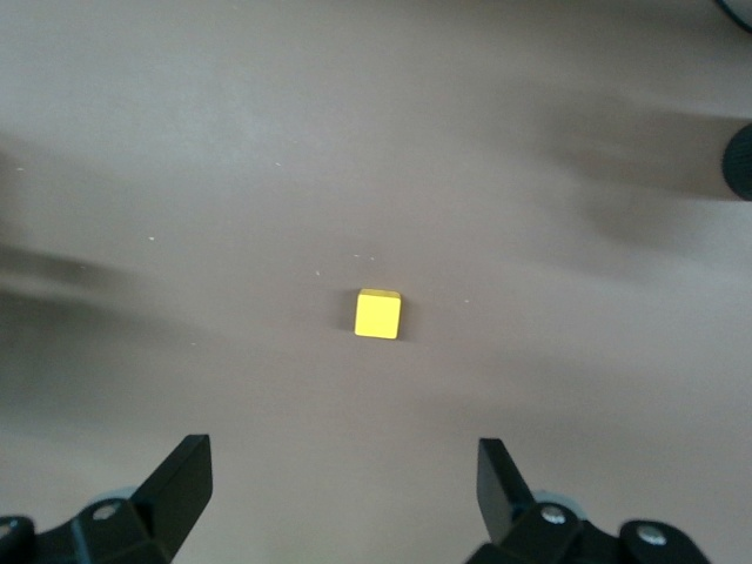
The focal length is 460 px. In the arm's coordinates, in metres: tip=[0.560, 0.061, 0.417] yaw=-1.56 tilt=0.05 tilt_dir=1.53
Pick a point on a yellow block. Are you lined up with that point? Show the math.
Yellow block: pixel (377, 316)
Where the gripper would land: (381, 298)
Gap right in the image ≈ -0.004 m
Gap up in the image ≈ -0.022 m
Image right, in the arm's axes = (cos(yaw), sin(yaw)) = (cos(-1.56), sin(-1.56)) = (0.011, -1.000)
Image up, in the arm's axes = (-sin(yaw), cos(yaw)) = (1.000, 0.011)
Move = gap right · image right + gap up · image up = -0.004 · (0.011, -1.000) + (-0.022) · (1.000, 0.011) = (-0.022, 0.004) m
Goal = tip + move = (0.560, 0.061) + (-0.022, 0.004) = (0.538, 0.065) m
Distance to move = √((-0.022)² + 0.004²) = 0.022 m
Lined up (within 0.02 m)? 0.022 ≥ 0.02, so no
